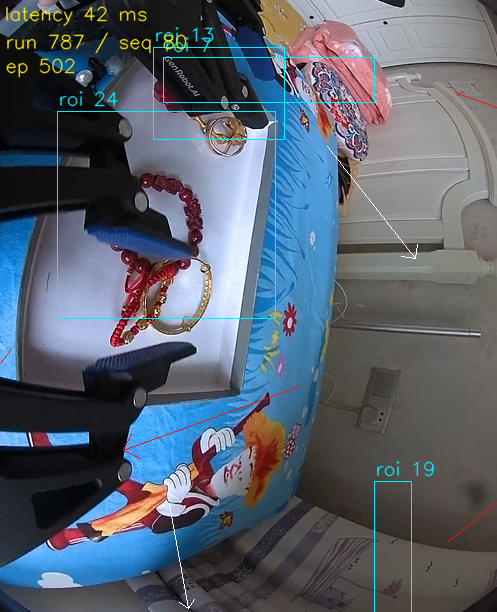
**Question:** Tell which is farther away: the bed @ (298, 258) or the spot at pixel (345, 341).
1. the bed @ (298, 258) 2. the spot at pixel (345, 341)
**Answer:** 2

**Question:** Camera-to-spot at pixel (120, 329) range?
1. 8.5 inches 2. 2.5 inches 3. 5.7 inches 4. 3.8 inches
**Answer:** 3

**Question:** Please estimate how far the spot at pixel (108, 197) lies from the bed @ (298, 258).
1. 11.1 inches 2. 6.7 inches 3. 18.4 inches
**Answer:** 1

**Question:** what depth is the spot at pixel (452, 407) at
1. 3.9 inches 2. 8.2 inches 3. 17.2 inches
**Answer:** 3

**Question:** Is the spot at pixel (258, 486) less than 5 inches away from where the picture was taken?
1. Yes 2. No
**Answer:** 2

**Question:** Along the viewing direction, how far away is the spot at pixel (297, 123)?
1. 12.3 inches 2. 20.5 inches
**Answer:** 1

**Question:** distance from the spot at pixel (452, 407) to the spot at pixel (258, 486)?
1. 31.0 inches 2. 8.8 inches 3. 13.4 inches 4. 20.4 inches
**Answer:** 4

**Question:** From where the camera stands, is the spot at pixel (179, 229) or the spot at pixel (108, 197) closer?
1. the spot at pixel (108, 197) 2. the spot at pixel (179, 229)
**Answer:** 1

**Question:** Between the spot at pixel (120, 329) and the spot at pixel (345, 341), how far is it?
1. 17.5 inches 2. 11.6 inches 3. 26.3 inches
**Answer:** 3

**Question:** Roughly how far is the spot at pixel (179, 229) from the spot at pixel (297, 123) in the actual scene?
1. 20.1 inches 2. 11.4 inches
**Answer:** 2

